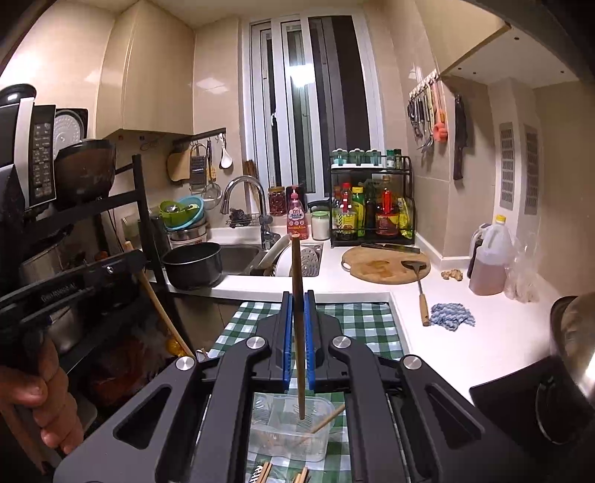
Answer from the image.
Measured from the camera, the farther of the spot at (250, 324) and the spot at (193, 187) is the spot at (193, 187).
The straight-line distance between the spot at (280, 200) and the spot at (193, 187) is 0.55 m.
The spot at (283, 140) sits 1.21 m from the camera.
